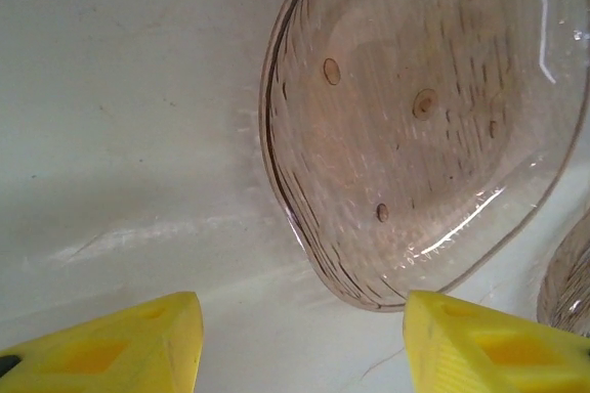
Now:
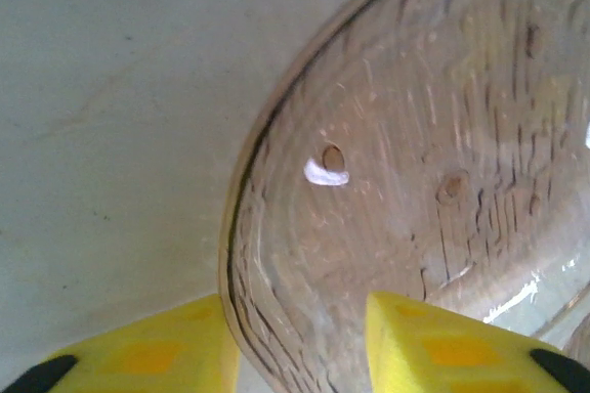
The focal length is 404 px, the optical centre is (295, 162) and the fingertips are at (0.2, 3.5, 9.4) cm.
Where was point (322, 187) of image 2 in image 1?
[324, 94]
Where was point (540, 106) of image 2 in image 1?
[485, 40]
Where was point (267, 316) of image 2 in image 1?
[293, 191]
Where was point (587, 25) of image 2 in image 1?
out of view
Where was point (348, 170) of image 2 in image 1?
[343, 81]
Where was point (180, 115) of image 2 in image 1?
[224, 26]
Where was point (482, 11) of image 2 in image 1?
out of view
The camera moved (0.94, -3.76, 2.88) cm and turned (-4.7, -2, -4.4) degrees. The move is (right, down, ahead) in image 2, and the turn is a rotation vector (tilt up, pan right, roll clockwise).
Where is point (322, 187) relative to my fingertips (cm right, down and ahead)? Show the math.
In image 1: (324, 94)
Lens distortion: small
Corrected for the turn = (324, 94) rotated by (4.7, 2, 4.4) degrees = (345, 62)
Disparity in y = 62 − 187 = -125 px
Pixels from centre = 62 − 162 = -100 px
Depth = (focal length × move down − pixels from centre × move ahead) ÷ disparity = (404 × (-3.76) − (-100) × 2.88) ÷ (-125) = (-1519.04 − (-288)) ÷ (-125) = -1231.04 ÷ (-125) = 9.8 cm
Right of the camera = (x − centre x) × depth ÷ focal length = (322 − 295) × 9.8 ÷ 404 = 0.7 cm
Down from the camera = (y − centre y) × depth ÷ focal length = (187 − 162) × 9.8 ÷ 404 = 0.6 cm
Offset = (right, down, depth) − fingertips = (0.7, 0.6, 9.8) − (0.2, 3.5, 9.4) = (0.5, -2.9, 0.4) cm
Between the fingers? no
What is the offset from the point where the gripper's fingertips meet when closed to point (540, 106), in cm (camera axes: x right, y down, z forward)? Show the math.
In image 1: (485, 40)
Lens distortion: small
Corrected for the turn = (485, 40) rotated by (4.7, 2, 4.4) degrees = (519, 17)
Disparity in y = 17 − 106 = -89 px
Pixels from centre = 17 − 162 = -145 px
Depth = (focal length × move down − pixels from centre × move ahead) ÷ disparity = (404 × (-3.76) − (-145) × 2.88) ÷ (-89) = (-1519.04 − (-417.6)) ÷ (-89) = -1101.44 ÷ (-89) = 12.4 cm
Right of the camera = (x − centre x) × depth ÷ focal length = (540 − 295) × 12.4 ÷ 404 = 7.5 cm
Down from the camera = (y − centre y) × depth ÷ focal length = (106 − 162) × 12.4 ÷ 404 = -1.7 cm
Offset = (right, down, depth) − fingertips = (7.5, -1.7, 12.4) − (0.2, 3.5, 9.4) = (7.3, -5.2, 3.0) cm
Between the fingers? no
